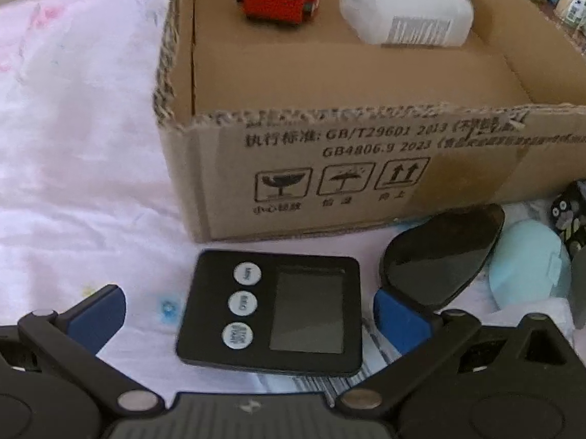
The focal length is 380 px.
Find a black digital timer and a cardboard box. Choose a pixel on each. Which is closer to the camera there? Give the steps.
Black digital timer: at (258, 310), depth ≈ 14.0 cm
Cardboard box: at (306, 128), depth ≈ 11.1 cm
Comparison: 11.1 < 14.0
Answer: cardboard box
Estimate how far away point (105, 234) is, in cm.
16.9
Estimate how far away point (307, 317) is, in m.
0.138
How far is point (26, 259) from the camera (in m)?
0.158
